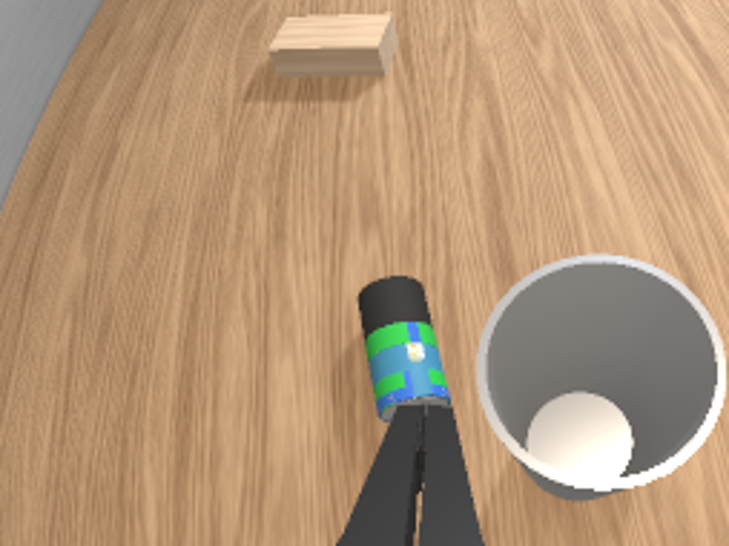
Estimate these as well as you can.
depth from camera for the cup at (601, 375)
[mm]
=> 235
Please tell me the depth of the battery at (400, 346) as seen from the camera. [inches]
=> 10.1
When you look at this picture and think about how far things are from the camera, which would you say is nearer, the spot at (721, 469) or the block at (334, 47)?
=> spot at (721, 469)
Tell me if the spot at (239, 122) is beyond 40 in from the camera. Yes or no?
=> No
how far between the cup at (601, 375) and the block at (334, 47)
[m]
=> 0.280
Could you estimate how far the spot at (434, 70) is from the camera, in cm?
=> 39.2
